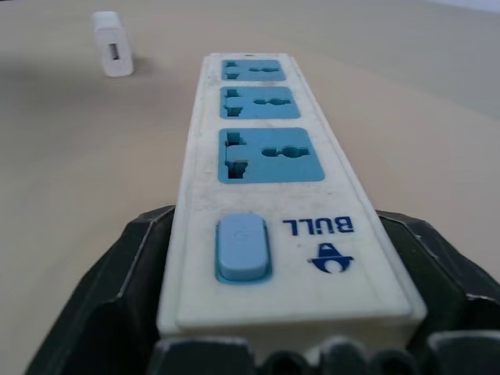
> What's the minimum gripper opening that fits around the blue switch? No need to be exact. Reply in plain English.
Looks like 1 centimetre.
